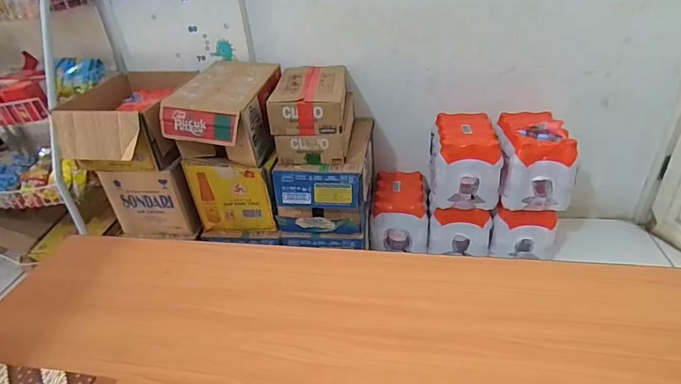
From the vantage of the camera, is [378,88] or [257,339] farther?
[378,88]

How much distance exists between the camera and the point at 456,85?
1545 mm

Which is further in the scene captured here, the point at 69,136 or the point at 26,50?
the point at 26,50

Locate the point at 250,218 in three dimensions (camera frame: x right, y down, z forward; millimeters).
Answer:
(-295, 86, 1379)

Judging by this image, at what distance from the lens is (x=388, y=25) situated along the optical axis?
151.8 centimetres

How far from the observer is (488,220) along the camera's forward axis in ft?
4.703

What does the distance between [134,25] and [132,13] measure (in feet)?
0.137

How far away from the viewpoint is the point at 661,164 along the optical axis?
1.519m

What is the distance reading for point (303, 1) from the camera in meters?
1.511

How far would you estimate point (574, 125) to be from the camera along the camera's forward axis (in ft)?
5.023

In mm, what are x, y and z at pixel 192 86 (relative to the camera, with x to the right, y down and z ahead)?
(-469, -334, 1334)

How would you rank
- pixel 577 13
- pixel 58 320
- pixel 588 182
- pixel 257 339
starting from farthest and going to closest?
pixel 588 182 > pixel 577 13 > pixel 58 320 > pixel 257 339

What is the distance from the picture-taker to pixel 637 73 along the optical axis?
56.75 inches

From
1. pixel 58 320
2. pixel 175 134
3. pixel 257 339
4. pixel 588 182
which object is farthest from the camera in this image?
pixel 588 182

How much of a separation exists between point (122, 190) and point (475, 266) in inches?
48.50

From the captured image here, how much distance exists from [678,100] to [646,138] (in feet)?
0.495

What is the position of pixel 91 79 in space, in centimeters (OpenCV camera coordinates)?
(-92.7, -42.0, 156.5)

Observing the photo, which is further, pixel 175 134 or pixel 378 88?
pixel 378 88

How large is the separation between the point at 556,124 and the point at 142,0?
1482mm

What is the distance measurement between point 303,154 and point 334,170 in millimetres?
111

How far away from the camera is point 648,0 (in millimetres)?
1347

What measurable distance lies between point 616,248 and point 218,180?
1.413m

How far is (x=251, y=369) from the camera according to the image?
1.299 ft
